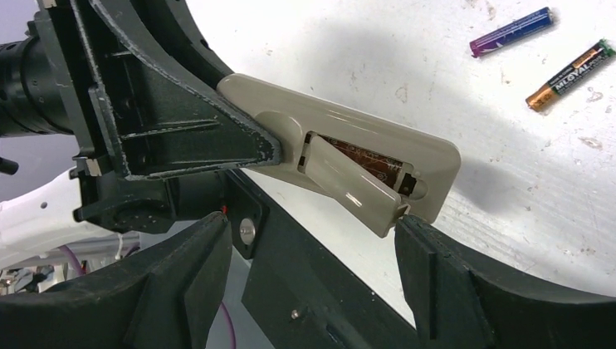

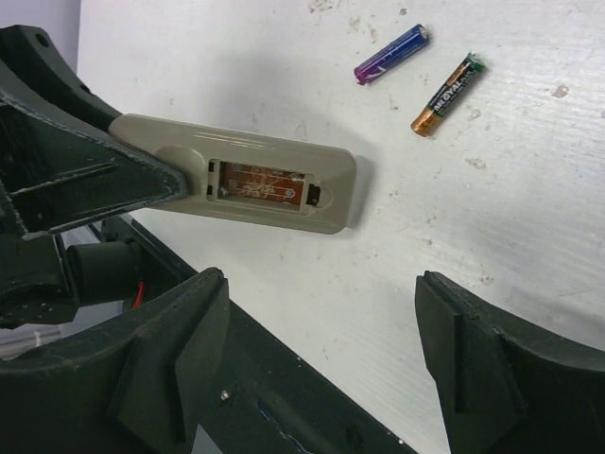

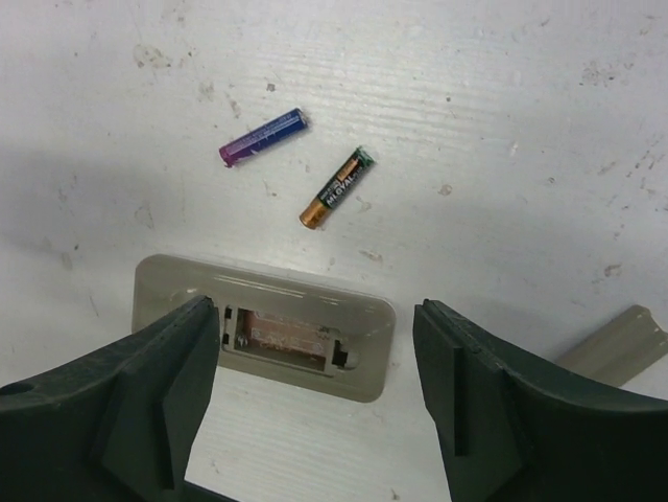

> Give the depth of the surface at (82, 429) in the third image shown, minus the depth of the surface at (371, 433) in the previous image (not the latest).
-178mm
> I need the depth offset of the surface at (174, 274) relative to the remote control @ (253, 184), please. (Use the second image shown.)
approx. 171mm
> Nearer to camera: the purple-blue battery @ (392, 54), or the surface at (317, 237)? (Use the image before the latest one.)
the purple-blue battery @ (392, 54)
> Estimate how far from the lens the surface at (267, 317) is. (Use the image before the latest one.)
approx. 308mm
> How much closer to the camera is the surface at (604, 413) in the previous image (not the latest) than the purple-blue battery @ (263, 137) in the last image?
157mm
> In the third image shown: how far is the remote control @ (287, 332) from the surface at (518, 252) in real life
approx. 111mm
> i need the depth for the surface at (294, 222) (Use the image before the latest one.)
approx. 230mm
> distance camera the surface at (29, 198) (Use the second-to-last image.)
approx. 210mm
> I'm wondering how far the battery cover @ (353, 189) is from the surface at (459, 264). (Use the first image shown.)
approx. 84mm
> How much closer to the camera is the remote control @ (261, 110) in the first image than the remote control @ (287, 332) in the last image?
28mm
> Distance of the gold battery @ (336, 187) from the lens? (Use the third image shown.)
approx. 205mm
